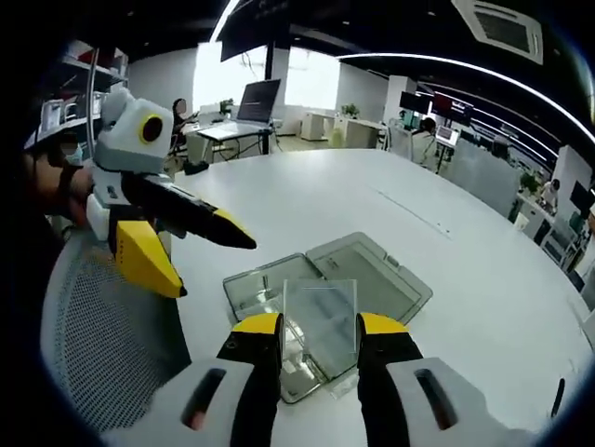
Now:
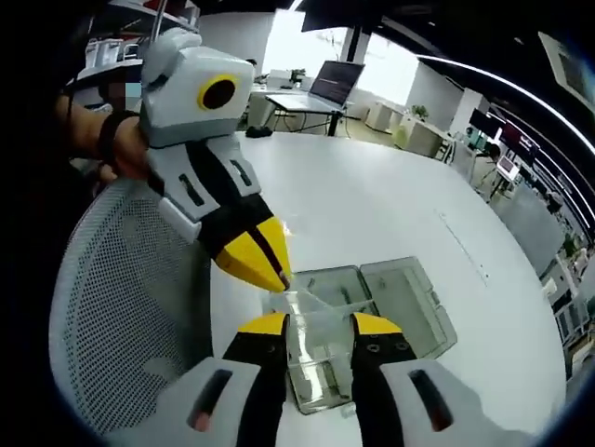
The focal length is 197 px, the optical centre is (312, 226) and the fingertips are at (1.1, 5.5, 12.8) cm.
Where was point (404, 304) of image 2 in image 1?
[362, 275]
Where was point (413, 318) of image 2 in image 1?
[378, 285]
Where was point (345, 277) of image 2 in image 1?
[294, 267]
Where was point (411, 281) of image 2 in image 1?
[363, 254]
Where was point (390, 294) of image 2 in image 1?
[344, 270]
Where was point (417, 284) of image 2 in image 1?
[371, 255]
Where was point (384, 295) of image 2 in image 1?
[338, 272]
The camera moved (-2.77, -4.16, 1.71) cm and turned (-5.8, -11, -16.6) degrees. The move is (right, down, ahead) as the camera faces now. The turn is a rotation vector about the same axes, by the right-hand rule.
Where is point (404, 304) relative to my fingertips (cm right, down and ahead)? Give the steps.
Match in image 1: (362, 275)
Lens distortion: too large to triangulate
Estimated depth ≈ 23.9 cm
Right of the camera ≈ 12.9 cm
Down from the camera ≈ 11.0 cm
From the fingertips = (right, down, depth) - fingertips = (12.9, 11.0, 23.9) - (1.1, 5.5, 12.8) = (11.8, 5.5, 11.1) cm
Is that point where the fingertips would close? no
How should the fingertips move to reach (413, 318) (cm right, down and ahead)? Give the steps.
Match in image 1: (378, 285)
Lens distortion: too large to triangulate
Estimated depth ≈ 22.6 cm
Right of the camera ≈ 14.0 cm
Down from the camera ≈ 12.7 cm
From the fingertips = (right, down, depth) - fingertips = (14.0, 12.7, 22.6) - (1.1, 5.5, 12.8) = (12.9, 7.2, 9.8) cm
Is that point where the fingertips would close? no
